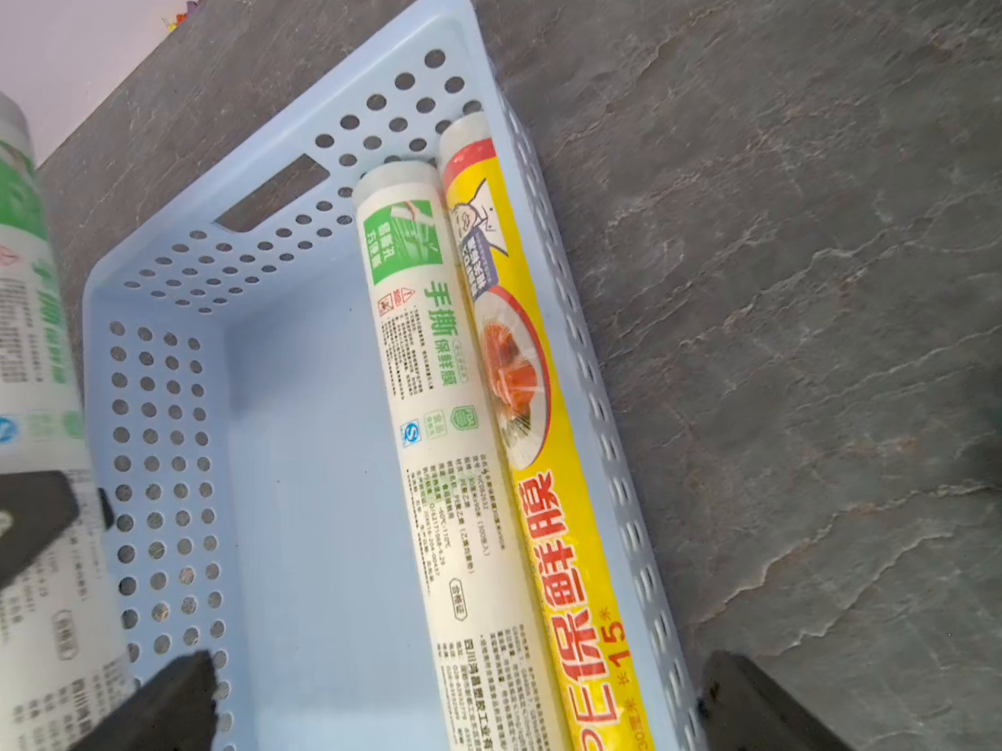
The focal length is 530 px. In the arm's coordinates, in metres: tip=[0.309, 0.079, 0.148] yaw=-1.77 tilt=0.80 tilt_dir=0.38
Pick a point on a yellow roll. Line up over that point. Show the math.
Yellow roll: pixel (553, 543)
Going straight down, the gripper lands at: (596, 603)
Error right in the image ≈ -0.014 m
Error up in the image ≈ 0.018 m
Image right, in the arm's axes = (cos(yaw), sin(yaw)) = (cos(-1.77), sin(-1.77)) = (-0.198, -0.980)
Image up, in the arm's axes = (-sin(yaw), cos(yaw)) = (0.980, -0.198)
Move = error right · image right + error up · image up = -0.014 · (-0.198, -0.980) + 0.018 · (0.980, -0.198) = (0.020, 0.010) m
Goal = tip + move = (0.309, 0.079) + (0.020, 0.010) = (0.329, 0.089) m
Length of the move = √(0.020² + 0.010²) = 0.022 m
Lined up before moving (within 0.02 m)? 0.022 ≥ 0.02, so no
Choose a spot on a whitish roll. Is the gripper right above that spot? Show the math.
Whitish roll: pixel (446, 463)
Going straight down, the gripper lands at: (596, 603)
Error right in the image ≈ -0.054 m
Error up in the image ≈ 0.044 m
Image right, in the arm's axes = (cos(yaw), sin(yaw)) = (cos(-1.77), sin(-1.77)) = (-0.198, -0.980)
Image up, in the arm's axes = (-sin(yaw), cos(yaw)) = (0.980, -0.198)
Move = error right · image right + error up · image up = -0.054 · (-0.198, -0.980) + 0.044 · (0.980, -0.198) = (0.054, 0.044) m
Goal = tip + move = (0.309, 0.079) + (0.054, 0.044) = (0.363, 0.123) m
Length of the move = √(0.054² + 0.044²) = 0.070 m
Lined up (within 0.02 m)? 0.070 ≥ 0.02, so no
